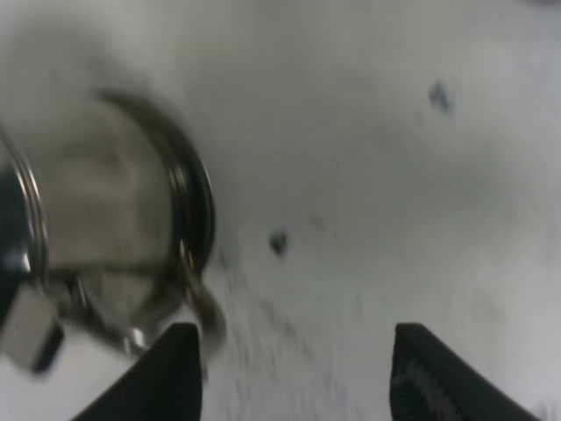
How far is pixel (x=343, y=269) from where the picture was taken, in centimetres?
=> In this image, the depth of pixel (x=343, y=269) is roughly 19.8 centimetres.
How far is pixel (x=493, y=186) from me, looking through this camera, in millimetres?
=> Along the camera's viewing axis, pixel (x=493, y=186) is 181 millimetres out.
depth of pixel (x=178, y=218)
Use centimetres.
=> Pixel (x=178, y=218) has a depth from the camera of 20.1 centimetres.
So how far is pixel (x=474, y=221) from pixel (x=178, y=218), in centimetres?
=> The straight-line distance between pixel (x=474, y=221) and pixel (x=178, y=218) is 10.7 centimetres.
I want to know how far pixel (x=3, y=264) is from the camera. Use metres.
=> The distance between the lens and pixel (x=3, y=264) is 0.137 metres.
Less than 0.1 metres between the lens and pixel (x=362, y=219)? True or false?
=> False.
